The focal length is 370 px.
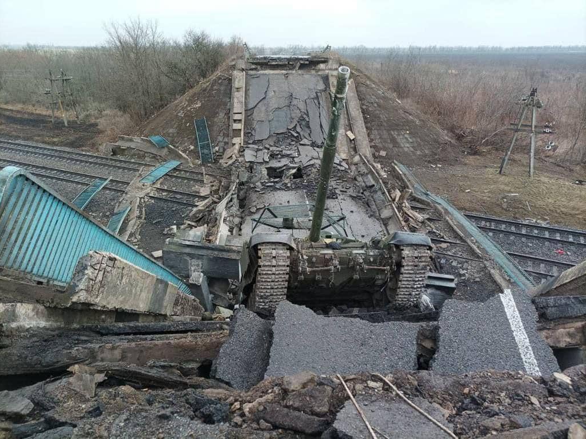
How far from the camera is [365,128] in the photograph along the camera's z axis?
59.1ft

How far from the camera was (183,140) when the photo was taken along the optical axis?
1773cm

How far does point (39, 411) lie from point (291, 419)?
71.8 inches

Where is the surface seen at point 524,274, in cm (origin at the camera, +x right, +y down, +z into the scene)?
(618, 148, 977)

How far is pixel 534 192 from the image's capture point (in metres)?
15.5

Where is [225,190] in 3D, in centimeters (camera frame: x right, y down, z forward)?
(-254, -109, 1374)

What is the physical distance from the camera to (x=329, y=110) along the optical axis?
1689cm

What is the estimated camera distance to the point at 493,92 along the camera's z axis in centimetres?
2534

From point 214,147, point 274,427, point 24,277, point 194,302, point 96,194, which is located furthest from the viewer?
point 214,147

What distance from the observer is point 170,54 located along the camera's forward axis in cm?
2609

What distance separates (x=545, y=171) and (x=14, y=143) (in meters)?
27.0

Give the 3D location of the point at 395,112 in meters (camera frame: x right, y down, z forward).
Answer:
(5.60, -5.84, 19.97)

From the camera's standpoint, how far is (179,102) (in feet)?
64.9

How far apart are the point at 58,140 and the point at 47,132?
2337mm

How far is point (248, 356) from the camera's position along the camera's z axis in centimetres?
377

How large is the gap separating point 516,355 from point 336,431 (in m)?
2.19

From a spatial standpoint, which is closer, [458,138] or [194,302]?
[194,302]

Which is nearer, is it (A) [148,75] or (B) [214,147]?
(B) [214,147]

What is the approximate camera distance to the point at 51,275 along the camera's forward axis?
4.22m

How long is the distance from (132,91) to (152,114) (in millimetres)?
2024

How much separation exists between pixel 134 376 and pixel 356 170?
11.2 m

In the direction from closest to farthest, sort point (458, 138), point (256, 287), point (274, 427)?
point (274, 427) → point (256, 287) → point (458, 138)

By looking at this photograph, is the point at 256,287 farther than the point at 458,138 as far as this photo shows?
No
